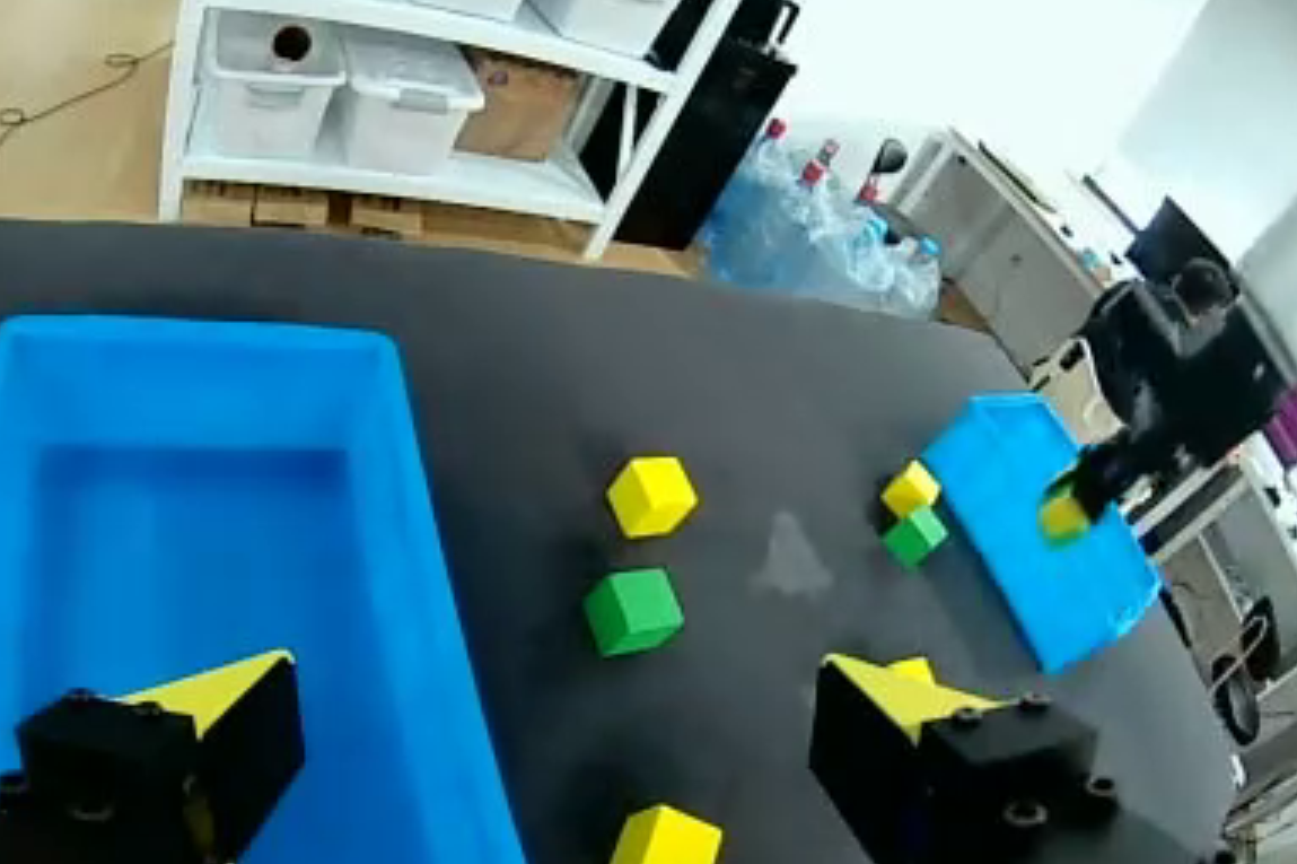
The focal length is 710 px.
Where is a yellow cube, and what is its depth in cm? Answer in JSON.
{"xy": [668, 848], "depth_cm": 23.1}
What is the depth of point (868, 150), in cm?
242.3
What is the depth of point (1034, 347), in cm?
255.4
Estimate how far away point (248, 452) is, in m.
0.305
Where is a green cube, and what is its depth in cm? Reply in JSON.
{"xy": [631, 608], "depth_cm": 30.3}
